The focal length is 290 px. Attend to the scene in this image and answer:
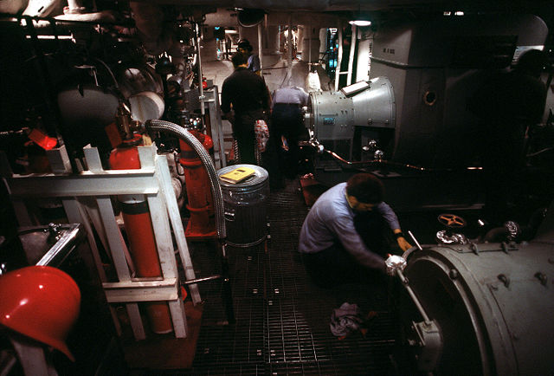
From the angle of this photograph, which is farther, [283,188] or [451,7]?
[283,188]

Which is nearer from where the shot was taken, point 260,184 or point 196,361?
point 196,361

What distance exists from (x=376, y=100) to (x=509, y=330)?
392cm

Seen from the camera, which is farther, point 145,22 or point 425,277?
point 145,22

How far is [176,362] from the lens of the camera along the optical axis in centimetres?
272

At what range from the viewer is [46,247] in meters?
1.60

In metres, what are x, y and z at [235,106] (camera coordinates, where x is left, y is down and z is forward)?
(0.78, -1.53, 5.53)

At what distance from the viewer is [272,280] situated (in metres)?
3.67

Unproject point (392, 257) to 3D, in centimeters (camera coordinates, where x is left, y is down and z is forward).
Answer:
(-87, 53, 221)

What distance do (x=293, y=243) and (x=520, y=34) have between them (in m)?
4.35

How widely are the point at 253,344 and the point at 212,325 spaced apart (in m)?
0.50

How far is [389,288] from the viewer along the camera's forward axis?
2.69 metres

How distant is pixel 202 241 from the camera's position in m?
4.37

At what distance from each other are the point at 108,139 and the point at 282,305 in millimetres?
2478

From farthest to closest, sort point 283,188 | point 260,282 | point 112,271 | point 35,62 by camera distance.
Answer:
point 283,188 > point 260,282 > point 112,271 > point 35,62

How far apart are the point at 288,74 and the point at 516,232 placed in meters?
8.13

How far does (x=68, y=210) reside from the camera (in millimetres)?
2455

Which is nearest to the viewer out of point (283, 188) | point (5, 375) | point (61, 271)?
point (5, 375)

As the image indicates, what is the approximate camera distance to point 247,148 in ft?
19.2

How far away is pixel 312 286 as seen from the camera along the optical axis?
3.59 m

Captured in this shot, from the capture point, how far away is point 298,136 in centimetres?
593

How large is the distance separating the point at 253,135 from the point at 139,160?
3.44 metres

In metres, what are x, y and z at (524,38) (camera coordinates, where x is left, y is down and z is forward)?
(-3.48, -2.10, 4.12)
